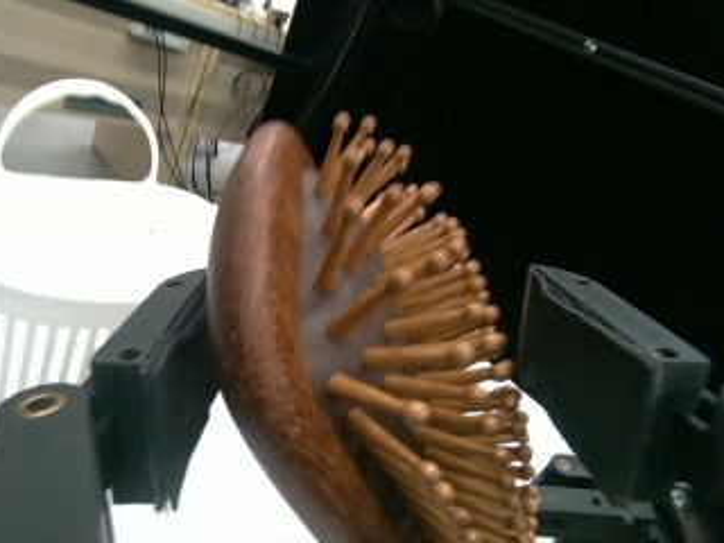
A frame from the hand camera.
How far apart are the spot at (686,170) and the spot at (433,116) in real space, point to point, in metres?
0.656 metres

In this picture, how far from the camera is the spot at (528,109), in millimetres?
1276 millimetres

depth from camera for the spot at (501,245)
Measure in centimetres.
138.2 centimetres

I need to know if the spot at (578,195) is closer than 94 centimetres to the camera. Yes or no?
No

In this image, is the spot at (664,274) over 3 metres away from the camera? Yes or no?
No

